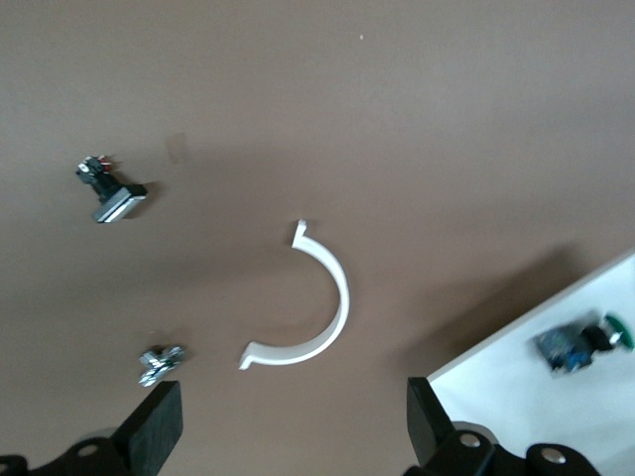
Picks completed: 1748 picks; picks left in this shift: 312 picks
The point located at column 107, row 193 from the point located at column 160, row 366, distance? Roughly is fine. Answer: 8 inches.
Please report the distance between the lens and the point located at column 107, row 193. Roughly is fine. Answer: 16 inches.
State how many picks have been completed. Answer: 1748 picks
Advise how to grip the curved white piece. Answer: Gently, across its thin band
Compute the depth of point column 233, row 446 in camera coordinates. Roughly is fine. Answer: 21 inches.
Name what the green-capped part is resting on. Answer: The white surface at the right
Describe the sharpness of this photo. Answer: The image is a little soft, with fine details on the small parts blurred.
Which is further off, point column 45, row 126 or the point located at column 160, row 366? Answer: The point located at column 160, row 366.
